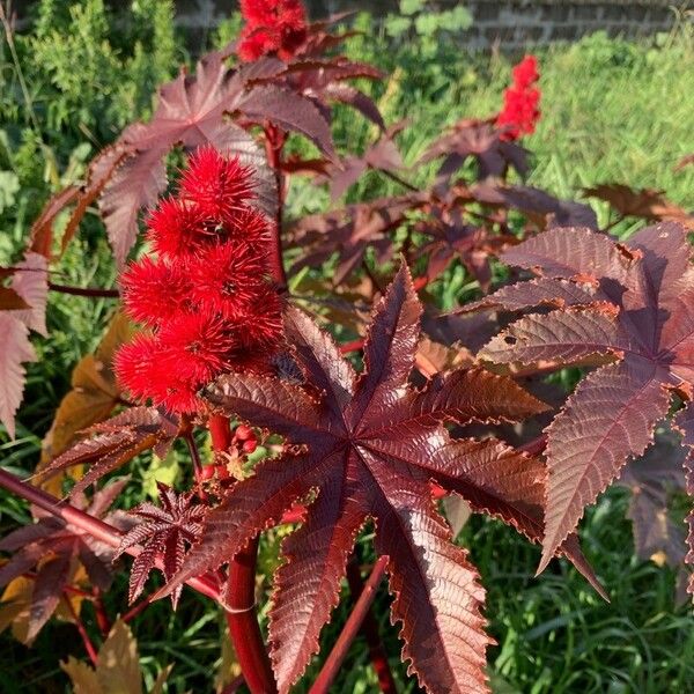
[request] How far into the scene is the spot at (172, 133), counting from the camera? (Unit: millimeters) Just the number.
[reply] 981
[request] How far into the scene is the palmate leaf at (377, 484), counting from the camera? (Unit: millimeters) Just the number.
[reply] 690
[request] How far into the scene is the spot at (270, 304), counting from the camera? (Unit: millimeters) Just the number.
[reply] 707
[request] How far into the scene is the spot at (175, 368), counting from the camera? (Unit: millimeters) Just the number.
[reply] 684
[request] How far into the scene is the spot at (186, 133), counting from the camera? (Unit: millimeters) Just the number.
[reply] 977
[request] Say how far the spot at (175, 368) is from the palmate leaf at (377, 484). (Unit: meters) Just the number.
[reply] 0.131
